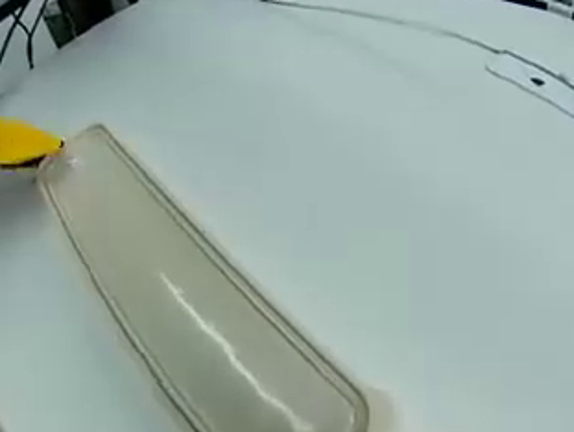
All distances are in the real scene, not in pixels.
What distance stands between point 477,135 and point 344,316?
13.3 cm

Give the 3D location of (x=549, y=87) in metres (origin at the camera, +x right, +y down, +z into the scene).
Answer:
(0.186, -0.106, 0.229)

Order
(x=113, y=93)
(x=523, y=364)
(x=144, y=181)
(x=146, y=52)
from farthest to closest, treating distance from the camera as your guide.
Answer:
(x=146, y=52) → (x=113, y=93) → (x=144, y=181) → (x=523, y=364)

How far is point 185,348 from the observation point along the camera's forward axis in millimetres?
144

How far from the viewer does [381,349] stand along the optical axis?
134 millimetres

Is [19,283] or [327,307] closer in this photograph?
[327,307]

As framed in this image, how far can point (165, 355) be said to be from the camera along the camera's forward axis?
14.3 cm

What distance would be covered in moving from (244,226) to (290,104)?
0.309 feet

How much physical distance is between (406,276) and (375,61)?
17.2 cm

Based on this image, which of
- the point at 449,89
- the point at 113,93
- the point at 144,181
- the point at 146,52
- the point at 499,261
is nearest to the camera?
the point at 499,261

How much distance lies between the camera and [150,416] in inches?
5.07

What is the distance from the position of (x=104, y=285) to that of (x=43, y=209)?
91 millimetres

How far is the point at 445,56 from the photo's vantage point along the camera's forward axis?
10.15 inches

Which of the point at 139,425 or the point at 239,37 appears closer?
the point at 139,425

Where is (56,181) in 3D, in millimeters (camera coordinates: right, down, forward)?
(-153, -30, 227)

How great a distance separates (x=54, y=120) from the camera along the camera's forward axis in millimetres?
284

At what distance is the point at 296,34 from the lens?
0.299 metres

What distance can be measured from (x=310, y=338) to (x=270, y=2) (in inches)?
13.57

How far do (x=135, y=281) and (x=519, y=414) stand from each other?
17.0 centimetres

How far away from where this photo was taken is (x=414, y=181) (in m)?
0.182

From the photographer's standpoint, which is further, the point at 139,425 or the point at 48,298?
the point at 48,298

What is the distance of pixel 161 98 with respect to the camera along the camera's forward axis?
26.3 centimetres

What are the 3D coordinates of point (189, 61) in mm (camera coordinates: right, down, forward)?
(-80, -128, 294)
